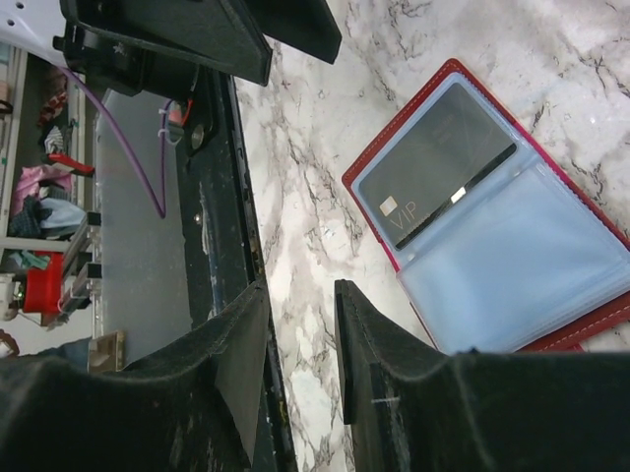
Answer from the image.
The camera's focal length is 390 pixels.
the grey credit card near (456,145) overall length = 8.6 centimeters
